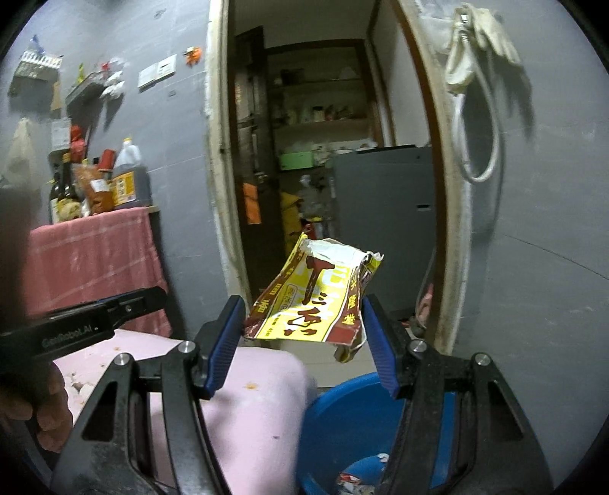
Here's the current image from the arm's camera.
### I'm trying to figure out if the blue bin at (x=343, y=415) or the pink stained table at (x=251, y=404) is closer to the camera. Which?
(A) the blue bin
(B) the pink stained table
(B)

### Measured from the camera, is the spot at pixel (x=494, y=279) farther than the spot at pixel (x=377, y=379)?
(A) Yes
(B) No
(A)

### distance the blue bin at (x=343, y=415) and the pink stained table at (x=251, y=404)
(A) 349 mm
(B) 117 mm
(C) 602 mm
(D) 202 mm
(D)

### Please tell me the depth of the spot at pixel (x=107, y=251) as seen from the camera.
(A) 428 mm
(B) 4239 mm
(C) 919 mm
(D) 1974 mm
(A)

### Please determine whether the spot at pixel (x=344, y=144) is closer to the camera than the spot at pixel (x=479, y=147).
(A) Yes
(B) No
(B)

